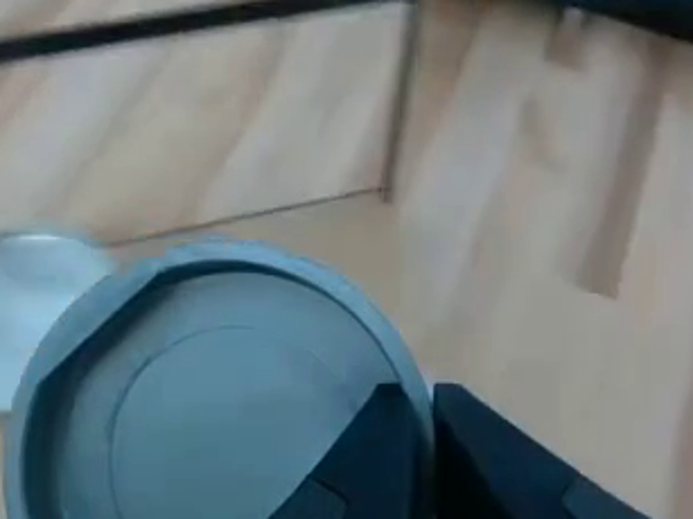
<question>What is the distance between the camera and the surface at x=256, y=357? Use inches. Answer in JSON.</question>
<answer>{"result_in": 4.5}</answer>
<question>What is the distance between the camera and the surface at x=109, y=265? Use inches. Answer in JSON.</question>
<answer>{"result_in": 10.1}</answer>
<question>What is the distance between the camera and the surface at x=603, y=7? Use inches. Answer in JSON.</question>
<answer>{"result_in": 20.1}</answer>
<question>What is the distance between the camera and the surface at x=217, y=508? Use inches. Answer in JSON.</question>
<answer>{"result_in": 4.5}</answer>
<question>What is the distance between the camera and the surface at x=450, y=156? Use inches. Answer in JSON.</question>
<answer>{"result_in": 17.9}</answer>
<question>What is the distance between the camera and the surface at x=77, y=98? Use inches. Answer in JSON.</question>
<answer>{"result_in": 18.2}</answer>
